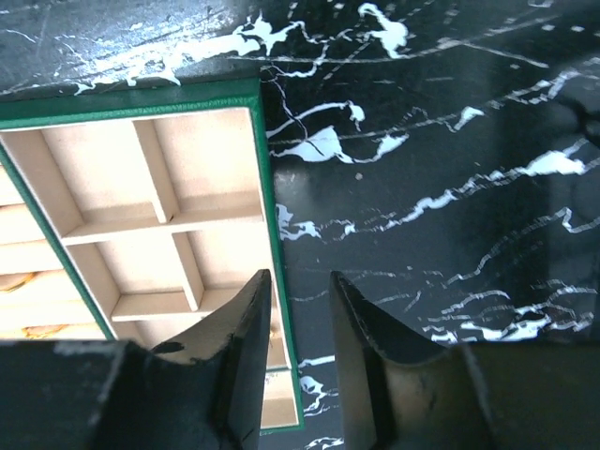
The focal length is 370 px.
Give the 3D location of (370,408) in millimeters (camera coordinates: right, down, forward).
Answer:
(11, 28, 57)

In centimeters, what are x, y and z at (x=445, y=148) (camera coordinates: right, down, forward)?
(6.2, -3.5, 15.9)

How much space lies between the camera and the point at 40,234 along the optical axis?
0.16 meters

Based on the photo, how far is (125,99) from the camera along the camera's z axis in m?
0.13

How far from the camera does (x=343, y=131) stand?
0.494 ft

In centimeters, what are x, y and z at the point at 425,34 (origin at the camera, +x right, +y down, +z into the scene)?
(4.4, -7.0, 13.2)

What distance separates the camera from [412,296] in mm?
211

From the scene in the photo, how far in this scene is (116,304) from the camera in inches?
7.06

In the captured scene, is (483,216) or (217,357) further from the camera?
(483,216)

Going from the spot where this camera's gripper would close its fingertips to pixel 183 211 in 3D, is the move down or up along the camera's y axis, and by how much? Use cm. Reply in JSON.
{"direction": "up", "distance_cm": 2.7}

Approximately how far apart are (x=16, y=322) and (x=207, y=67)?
16.4 cm

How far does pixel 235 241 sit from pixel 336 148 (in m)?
0.06

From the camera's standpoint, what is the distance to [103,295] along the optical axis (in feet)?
0.56

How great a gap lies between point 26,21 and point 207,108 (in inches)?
2.63

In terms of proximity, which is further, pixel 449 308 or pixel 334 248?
pixel 449 308

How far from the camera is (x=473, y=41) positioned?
0.13 meters

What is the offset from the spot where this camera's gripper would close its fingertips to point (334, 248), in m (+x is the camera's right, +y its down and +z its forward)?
(0.017, -0.009, 0.037)

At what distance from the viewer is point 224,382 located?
0.06 meters

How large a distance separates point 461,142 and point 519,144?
1.07 inches

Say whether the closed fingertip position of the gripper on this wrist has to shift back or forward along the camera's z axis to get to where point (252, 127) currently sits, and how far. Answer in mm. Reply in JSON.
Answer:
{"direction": "back", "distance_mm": 26}

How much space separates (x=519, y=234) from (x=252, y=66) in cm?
15.7

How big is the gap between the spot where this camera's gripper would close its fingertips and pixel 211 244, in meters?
0.05

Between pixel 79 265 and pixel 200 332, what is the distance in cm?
10.0

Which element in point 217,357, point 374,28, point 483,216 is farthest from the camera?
point 483,216

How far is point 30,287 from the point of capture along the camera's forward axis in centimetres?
17.7

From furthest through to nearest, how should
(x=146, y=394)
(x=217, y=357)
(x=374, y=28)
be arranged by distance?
(x=374, y=28) > (x=217, y=357) > (x=146, y=394)
